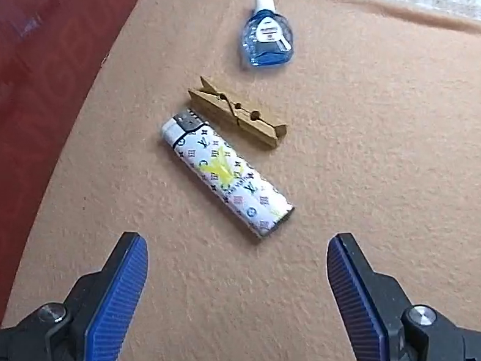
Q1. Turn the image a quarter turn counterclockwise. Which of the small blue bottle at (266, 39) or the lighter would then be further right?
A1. the lighter

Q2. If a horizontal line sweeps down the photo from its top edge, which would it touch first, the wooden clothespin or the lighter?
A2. the wooden clothespin

